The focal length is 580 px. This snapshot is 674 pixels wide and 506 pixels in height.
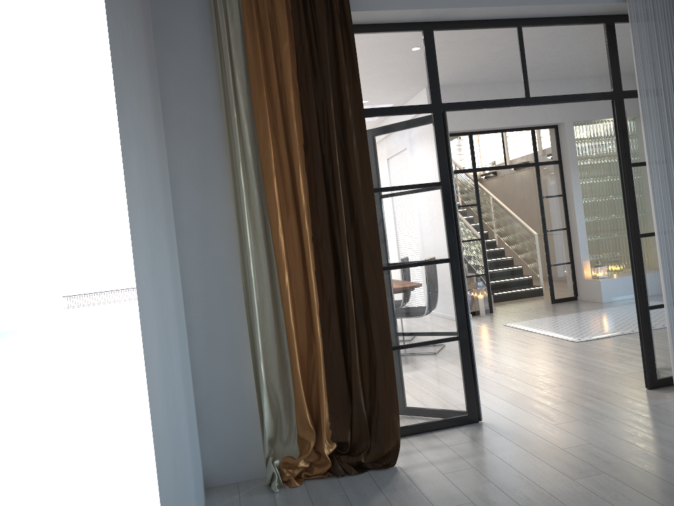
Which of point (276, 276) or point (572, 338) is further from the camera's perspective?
point (572, 338)

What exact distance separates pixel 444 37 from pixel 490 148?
5.04 m

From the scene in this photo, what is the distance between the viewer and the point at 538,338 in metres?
6.43

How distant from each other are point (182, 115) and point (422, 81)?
5.22 ft

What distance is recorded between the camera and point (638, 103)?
167 inches

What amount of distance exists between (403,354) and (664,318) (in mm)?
1989

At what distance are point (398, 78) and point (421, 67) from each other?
182 mm

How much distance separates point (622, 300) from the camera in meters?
8.43

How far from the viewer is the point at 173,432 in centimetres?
199

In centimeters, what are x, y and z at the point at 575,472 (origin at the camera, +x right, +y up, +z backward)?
(122, -120, -297)

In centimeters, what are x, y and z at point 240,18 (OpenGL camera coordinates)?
(-57, 129, -342)

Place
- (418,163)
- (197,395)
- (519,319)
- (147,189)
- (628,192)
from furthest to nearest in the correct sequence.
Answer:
(519,319)
(628,192)
(418,163)
(197,395)
(147,189)

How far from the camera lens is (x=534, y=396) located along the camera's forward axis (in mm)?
4321

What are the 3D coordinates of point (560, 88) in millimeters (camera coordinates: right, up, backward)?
(1573, 1049, -4109)

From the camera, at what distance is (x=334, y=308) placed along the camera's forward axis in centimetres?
339

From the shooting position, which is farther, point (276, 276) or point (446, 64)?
point (446, 64)

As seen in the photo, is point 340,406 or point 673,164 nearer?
point 340,406

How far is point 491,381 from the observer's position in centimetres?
489

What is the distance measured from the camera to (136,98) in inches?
80.2

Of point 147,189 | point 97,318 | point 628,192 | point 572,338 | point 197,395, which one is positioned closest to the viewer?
point 147,189

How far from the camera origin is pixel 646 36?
3.98 meters

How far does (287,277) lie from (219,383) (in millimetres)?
731

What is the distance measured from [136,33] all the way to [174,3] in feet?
3.92
